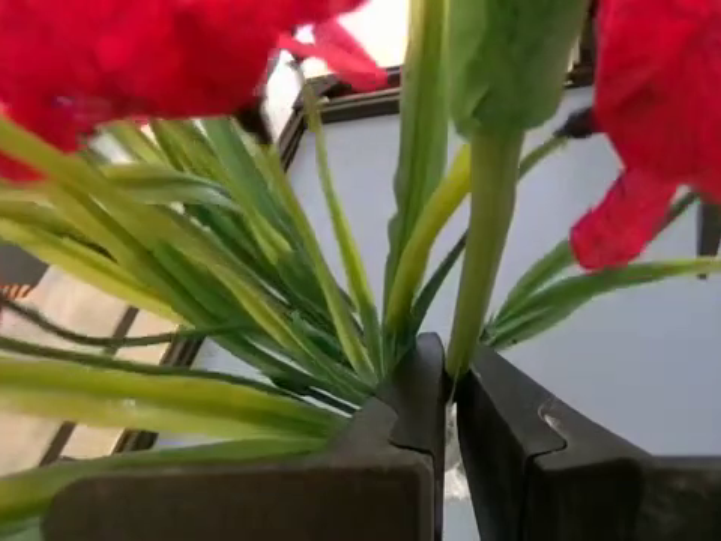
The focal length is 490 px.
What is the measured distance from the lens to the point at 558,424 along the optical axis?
2.51 inches

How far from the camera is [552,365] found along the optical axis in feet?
1.053

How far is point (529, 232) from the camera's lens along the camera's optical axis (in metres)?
0.392

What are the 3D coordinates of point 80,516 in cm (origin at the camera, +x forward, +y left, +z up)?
(3.8, 2.1, -1.9)

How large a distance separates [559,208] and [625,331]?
0.124 metres

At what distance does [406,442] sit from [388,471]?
0.028 metres

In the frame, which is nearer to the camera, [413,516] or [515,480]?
[413,516]

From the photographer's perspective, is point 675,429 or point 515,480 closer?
point 515,480

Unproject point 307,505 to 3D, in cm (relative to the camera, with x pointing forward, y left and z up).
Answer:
(3.6, 0.4, -1.7)

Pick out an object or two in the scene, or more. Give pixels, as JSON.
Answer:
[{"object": "green stem", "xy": [487, 247]}]

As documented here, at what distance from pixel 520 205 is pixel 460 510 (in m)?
0.250

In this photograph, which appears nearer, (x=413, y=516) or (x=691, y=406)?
(x=413, y=516)

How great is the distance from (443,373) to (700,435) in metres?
0.265

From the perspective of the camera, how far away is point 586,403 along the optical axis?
0.978ft

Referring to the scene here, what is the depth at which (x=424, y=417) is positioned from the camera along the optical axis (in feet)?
0.221

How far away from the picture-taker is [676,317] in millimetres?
304

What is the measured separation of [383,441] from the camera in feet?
0.202

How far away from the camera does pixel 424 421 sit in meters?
0.066
